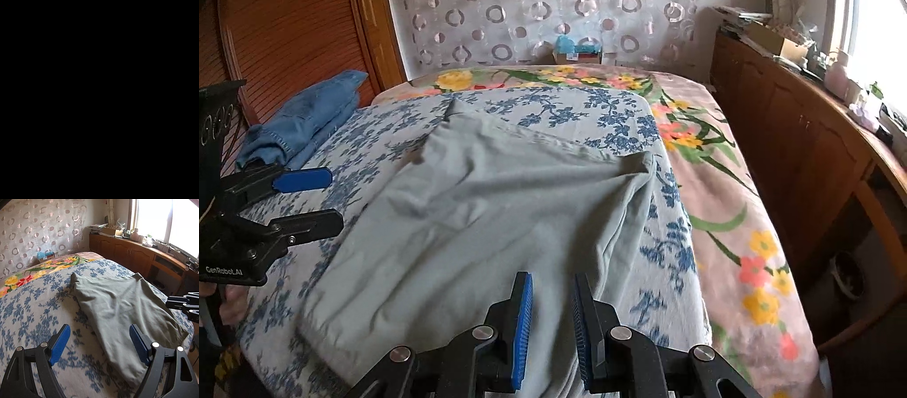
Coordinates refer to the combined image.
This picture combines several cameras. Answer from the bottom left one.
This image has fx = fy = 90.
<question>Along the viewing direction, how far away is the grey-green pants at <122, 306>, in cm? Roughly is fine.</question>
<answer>Depth: 20 centimetres.</answer>
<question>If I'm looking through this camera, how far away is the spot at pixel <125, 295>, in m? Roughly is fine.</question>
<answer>Looks like 0.23 metres.</answer>
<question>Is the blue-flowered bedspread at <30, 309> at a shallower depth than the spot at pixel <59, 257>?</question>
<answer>yes</answer>
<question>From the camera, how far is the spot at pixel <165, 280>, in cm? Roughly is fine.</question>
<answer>Estimated at 119 centimetres.</answer>
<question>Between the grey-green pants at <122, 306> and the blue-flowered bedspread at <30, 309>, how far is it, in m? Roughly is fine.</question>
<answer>Estimated: 0.22 metres.</answer>
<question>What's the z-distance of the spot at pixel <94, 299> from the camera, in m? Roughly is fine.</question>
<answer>0.19 metres or so.</answer>
